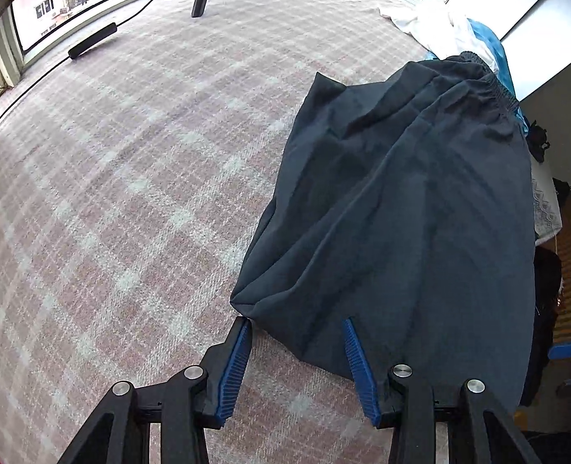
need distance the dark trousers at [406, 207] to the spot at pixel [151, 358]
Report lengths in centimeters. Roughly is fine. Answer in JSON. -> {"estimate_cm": 19}
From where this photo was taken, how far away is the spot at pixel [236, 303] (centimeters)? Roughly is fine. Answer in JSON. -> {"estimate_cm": 13}
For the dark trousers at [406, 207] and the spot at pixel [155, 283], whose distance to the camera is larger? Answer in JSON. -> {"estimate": "dark trousers at [406, 207]"}
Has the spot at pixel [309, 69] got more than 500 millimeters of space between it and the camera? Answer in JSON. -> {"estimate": false}
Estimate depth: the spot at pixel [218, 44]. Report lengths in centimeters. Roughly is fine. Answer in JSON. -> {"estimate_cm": 22}
